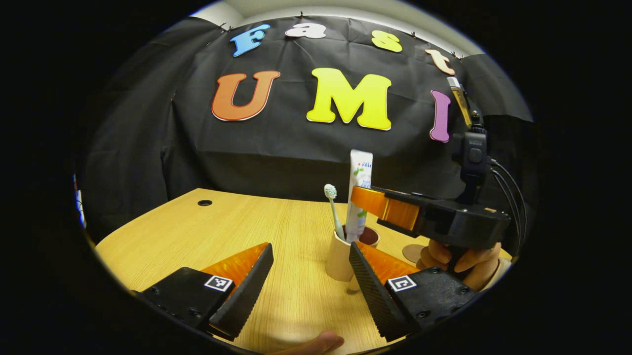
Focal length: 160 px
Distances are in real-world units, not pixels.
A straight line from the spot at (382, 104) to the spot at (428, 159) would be 0.343m long.
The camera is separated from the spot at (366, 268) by 0.092m.
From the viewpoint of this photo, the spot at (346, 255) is 0.191m away.
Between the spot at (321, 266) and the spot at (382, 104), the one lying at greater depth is the spot at (382, 104).
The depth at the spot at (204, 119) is 0.487m.
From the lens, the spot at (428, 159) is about 0.576m away.
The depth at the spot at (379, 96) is 0.533m.
